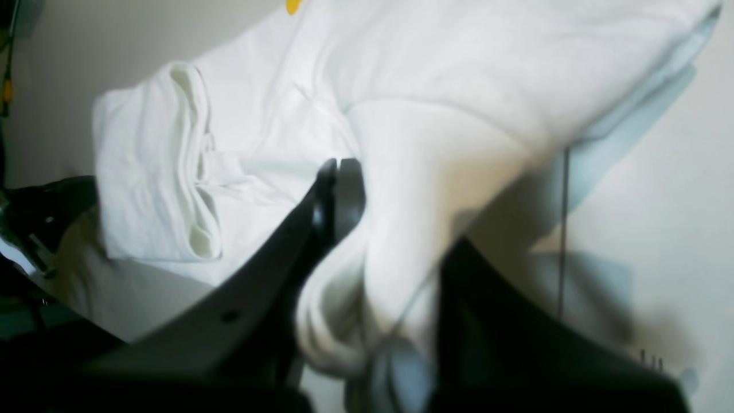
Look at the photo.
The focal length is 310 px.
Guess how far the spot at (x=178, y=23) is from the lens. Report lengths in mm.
about 272 mm
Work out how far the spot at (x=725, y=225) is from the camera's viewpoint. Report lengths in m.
about 0.113 m
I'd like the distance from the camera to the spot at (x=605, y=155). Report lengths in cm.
about 12.9 cm
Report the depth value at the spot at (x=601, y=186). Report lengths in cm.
about 13.0 cm
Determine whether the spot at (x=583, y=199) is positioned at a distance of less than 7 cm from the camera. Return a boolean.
false
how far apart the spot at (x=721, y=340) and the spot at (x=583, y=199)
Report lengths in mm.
about 70 mm
